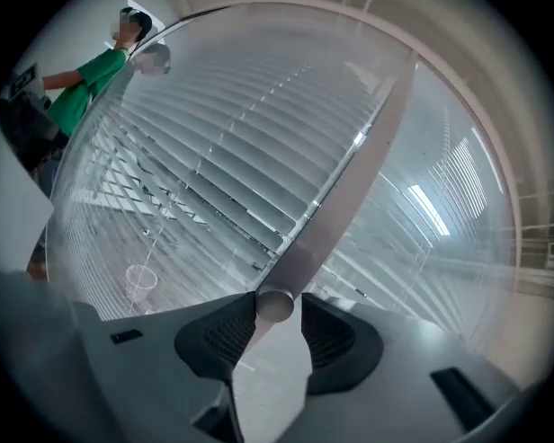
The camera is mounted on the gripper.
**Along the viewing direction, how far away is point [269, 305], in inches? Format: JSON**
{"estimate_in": 3.7}

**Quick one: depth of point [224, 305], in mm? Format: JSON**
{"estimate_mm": 68}

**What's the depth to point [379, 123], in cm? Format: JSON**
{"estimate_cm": 10.7}

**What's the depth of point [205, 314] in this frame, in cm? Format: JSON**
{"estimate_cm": 5.6}

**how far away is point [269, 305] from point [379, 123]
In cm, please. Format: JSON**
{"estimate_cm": 20.6}

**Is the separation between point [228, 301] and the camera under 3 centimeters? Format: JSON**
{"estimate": false}

